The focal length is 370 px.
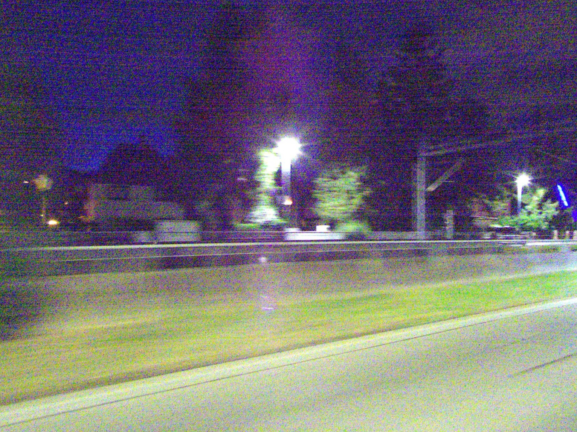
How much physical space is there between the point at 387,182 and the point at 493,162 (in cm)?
1369

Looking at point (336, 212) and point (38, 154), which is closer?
point (38, 154)

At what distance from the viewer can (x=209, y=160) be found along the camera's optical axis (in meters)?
20.5

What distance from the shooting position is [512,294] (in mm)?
7288

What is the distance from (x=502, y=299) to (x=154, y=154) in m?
36.6

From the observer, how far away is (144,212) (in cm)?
3481

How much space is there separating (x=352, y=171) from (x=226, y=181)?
30.8ft

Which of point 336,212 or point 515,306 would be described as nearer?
point 515,306

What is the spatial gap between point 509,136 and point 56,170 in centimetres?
1805

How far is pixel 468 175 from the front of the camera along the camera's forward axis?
34429 mm

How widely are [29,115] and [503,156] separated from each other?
38594mm

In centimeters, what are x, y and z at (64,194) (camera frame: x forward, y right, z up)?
(1191, -734, 68)

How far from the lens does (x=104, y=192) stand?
33047 millimetres

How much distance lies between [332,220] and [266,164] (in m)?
8.77

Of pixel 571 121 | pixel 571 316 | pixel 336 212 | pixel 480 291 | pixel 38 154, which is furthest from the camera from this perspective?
pixel 336 212

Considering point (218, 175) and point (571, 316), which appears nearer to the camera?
point (571, 316)

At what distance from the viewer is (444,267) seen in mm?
8355

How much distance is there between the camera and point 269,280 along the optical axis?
19.7ft

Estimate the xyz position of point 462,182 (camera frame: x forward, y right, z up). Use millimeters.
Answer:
(34278, 15819, 2946)

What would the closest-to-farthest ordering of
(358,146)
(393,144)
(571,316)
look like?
(571,316), (358,146), (393,144)

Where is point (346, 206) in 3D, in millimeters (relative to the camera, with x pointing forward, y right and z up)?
(26753, 4157, 645)

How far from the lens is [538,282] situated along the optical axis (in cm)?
867

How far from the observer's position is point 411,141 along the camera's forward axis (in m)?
34.5
